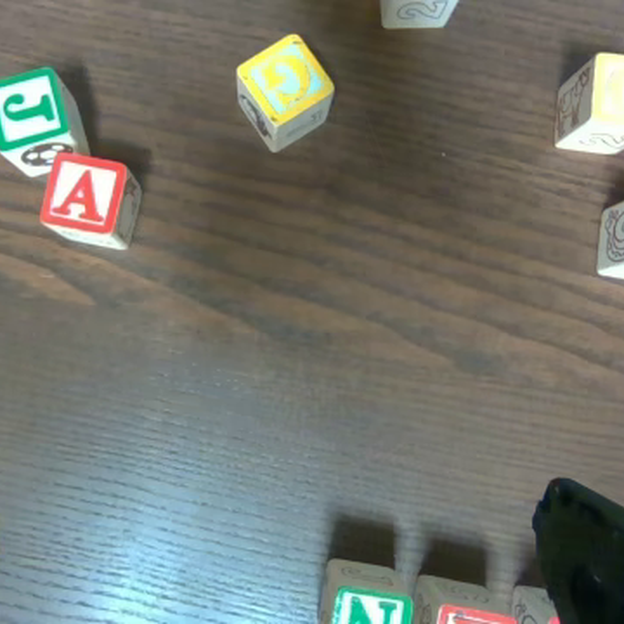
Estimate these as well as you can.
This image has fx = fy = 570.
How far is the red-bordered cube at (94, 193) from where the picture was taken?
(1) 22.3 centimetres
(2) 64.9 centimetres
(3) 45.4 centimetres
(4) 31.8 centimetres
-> 1
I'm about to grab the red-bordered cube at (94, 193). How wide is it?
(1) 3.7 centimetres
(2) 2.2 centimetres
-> 1
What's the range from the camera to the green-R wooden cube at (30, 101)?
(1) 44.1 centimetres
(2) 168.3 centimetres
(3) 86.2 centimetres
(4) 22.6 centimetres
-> 4
